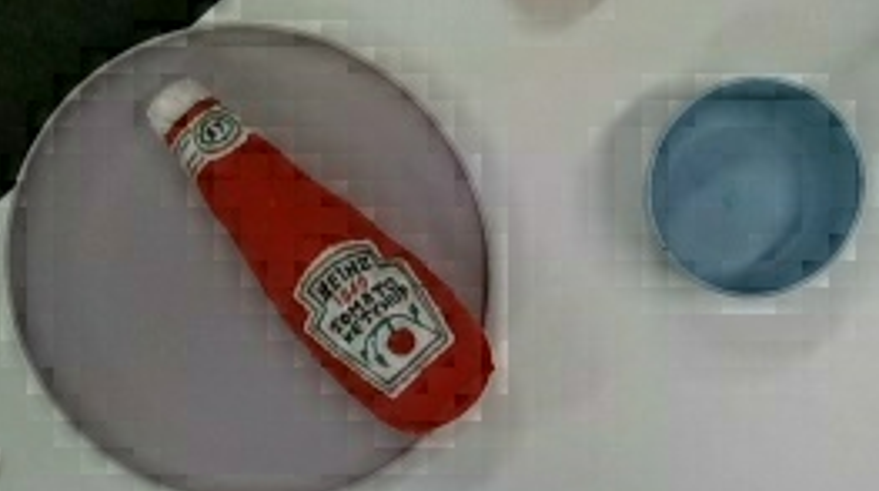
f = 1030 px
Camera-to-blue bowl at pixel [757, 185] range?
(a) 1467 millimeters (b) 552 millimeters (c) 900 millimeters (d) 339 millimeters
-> b
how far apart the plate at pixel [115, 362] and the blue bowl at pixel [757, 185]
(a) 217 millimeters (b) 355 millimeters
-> b
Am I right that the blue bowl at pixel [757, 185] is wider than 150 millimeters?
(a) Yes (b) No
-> b
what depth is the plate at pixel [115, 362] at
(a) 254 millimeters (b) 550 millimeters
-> b
